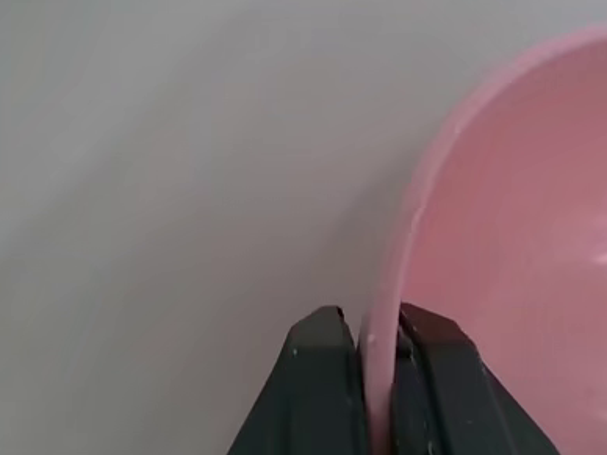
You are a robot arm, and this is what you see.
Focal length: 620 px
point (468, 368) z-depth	7.0 centimeters
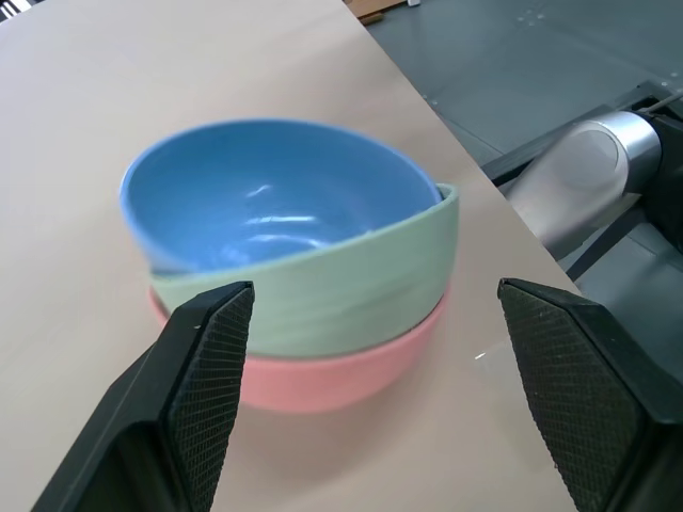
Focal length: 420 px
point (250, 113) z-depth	34.0 centimeters
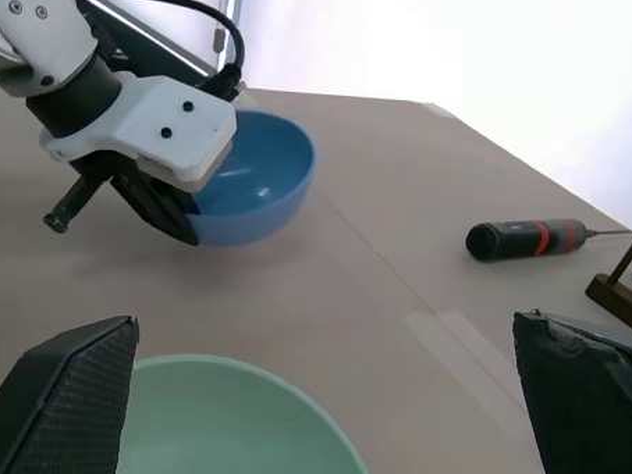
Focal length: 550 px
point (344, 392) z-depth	33.3 centimeters
